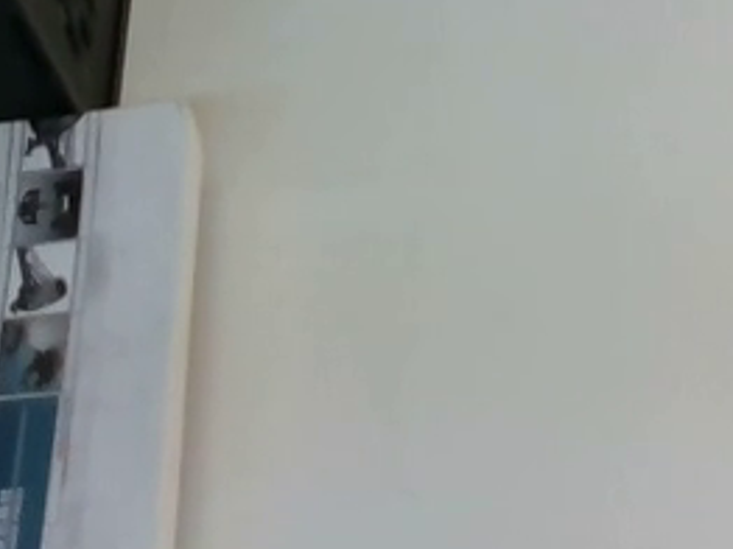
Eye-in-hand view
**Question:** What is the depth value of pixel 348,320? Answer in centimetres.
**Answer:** 50.3 centimeters

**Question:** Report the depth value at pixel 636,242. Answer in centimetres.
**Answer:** 49.8 centimeters

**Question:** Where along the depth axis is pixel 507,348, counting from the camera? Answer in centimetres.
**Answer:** 48.8 centimeters

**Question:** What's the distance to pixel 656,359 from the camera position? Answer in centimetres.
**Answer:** 47.7 centimeters

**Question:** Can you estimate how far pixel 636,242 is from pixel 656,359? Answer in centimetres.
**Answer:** 3.9 centimeters

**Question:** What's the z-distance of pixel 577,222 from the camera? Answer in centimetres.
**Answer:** 50.6 centimeters

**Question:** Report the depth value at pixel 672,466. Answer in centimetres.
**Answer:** 46.0 centimeters

